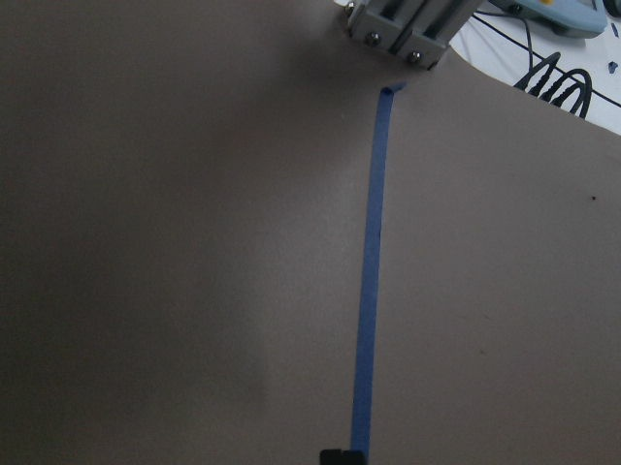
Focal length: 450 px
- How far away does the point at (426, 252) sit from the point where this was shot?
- 26.6 cm
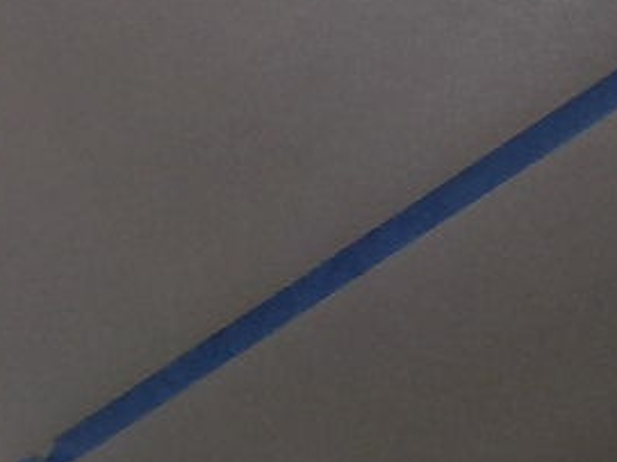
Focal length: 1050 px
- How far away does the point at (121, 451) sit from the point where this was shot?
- 33.8 cm
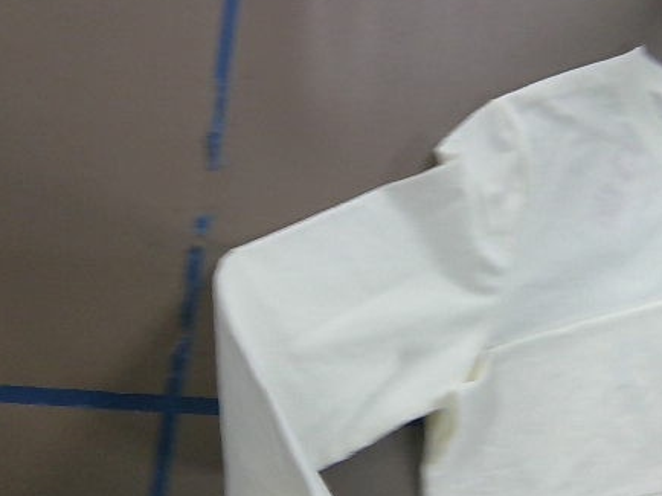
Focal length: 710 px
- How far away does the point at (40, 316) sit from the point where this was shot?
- 39.9 cm
